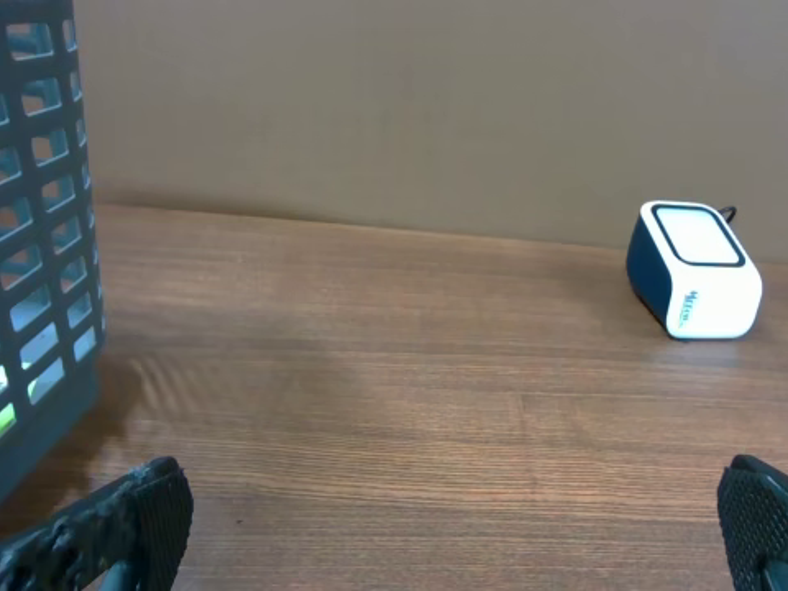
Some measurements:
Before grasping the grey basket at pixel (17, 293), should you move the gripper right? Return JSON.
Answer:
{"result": false}
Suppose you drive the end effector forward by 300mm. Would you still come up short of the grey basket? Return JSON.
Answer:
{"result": false}
